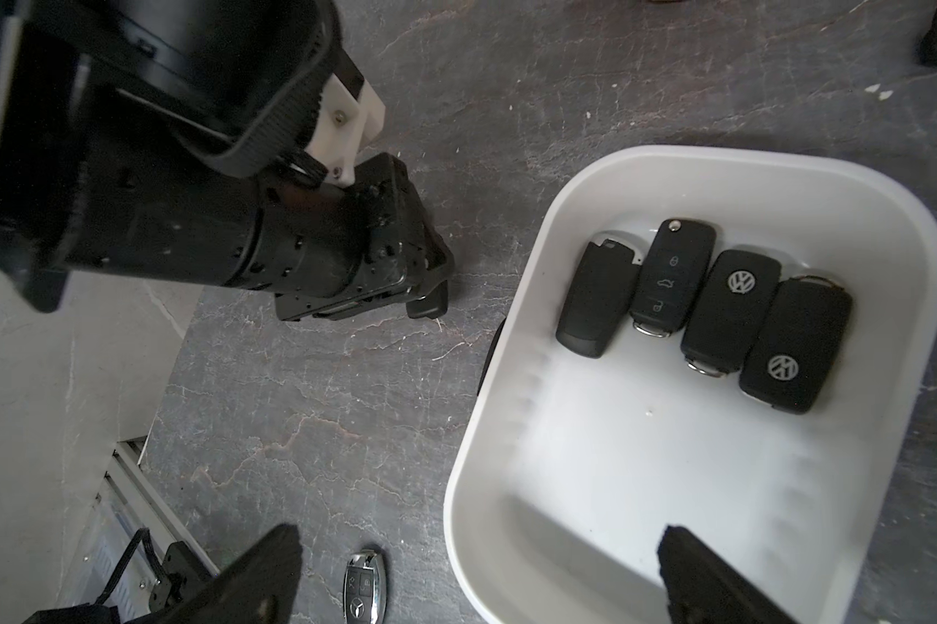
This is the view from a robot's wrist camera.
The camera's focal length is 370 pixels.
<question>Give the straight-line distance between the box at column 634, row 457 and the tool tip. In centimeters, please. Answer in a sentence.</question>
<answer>The box at column 634, row 457 sits 15.9 cm from the gripper's fingertips.</answer>
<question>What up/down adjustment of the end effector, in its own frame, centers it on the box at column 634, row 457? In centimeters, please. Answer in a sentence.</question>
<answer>In the tool frame, the vertical correction needed to align with the box at column 634, row 457 is 7.7 cm down.</answer>
